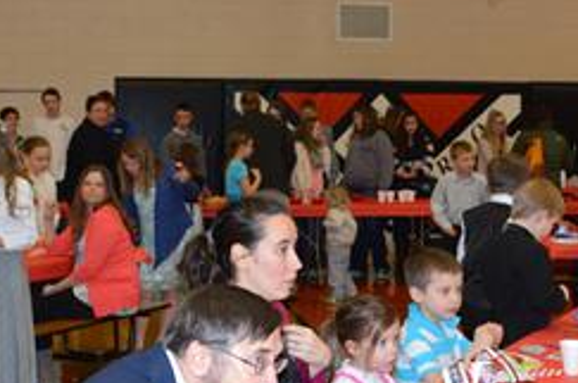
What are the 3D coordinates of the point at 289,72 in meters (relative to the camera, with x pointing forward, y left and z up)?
(12.82, 0.00, 1.32)

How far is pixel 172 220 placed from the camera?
28.3 ft

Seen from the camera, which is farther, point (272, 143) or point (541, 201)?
point (272, 143)

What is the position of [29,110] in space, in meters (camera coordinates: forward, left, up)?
(12.31, 2.77, 0.86)

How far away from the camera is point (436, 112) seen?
42.8 ft

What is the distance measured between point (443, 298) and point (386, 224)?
8.29 metres

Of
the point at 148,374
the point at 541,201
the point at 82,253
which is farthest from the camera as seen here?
the point at 82,253

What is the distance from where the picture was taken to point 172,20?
41.3 feet

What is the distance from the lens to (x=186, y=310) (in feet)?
7.38

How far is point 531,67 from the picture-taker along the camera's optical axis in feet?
43.6

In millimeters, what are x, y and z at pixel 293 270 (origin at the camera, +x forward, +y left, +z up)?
(3296, -14, -225)

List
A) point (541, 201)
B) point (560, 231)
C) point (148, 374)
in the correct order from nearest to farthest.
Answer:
point (148, 374), point (541, 201), point (560, 231)

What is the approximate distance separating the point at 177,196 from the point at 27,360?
308 centimetres

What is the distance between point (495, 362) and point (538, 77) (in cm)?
1036

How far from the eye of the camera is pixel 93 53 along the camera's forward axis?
490 inches

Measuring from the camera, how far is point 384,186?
448 inches

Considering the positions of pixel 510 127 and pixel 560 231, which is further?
pixel 510 127

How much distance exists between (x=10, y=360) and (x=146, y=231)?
283 centimetres

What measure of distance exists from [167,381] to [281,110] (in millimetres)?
10572

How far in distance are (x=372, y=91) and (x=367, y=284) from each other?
261 centimetres

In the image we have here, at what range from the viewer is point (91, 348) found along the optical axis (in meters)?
8.30

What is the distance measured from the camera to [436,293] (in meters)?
3.90
